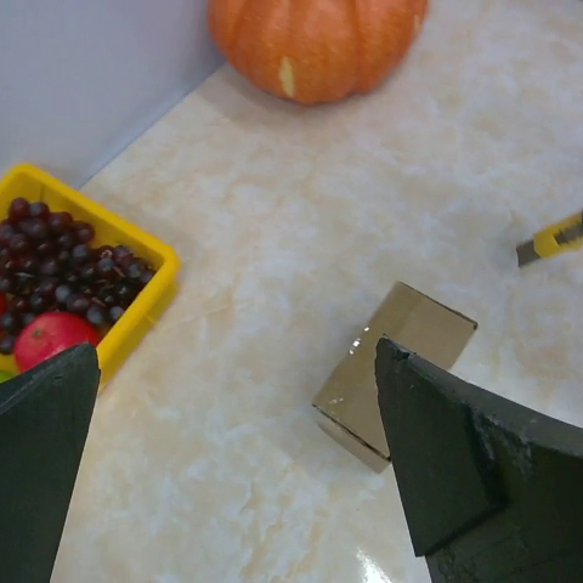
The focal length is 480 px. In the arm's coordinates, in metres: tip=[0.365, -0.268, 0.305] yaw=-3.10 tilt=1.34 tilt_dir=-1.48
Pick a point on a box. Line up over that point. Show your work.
Box: pixel (434, 330)
Where the gripper would land: (311, 464)
Error right in the image ~ 0.097 m
Error up in the image ~ 0.071 m
Image right, in the arm's axes = (cos(yaw), sin(yaw)) = (cos(-3.10), sin(-3.10)) = (-0.999, -0.042)
Image up, in the arm's axes = (-sin(yaw), cos(yaw)) = (0.042, -0.999)
Move = error right * image right + error up * image up = 0.097 * (-0.999, -0.042) + 0.071 * (0.042, -0.999) = (-0.094, -0.075) m
Target = tip + move = (0.365, -0.268) + (-0.094, -0.075) = (0.271, -0.343) m
Distance to move = sqrt((-0.094)**2 + (-0.075)**2) = 0.120 m
Lined up before the move (within 0.02 m)? 0.120 >= 0.02, so no
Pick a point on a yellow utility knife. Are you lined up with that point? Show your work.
Yellow utility knife: pixel (579, 230)
Where the gripper would land: (311, 464)
Error right in the image ~ 0.209 m
Error up in the image ~ 0.139 m
Image right, in the arm's axes = (cos(yaw), sin(yaw)) = (cos(-3.10), sin(-3.10)) = (-0.999, -0.042)
Image up, in the arm's axes = (-sin(yaw), cos(yaw)) = (0.042, -0.999)
Move = error right * image right + error up * image up = 0.209 * (-0.999, -0.042) + 0.139 * (0.042, -0.999) = (-0.203, -0.148) m
Target = tip + move = (0.365, -0.268) + (-0.203, -0.148) = (0.162, -0.416) m
Distance to move = sqrt((-0.203)**2 + (-0.148)**2) = 0.251 m
Lined up (within 0.02 m)? 0.251 >= 0.02, so no
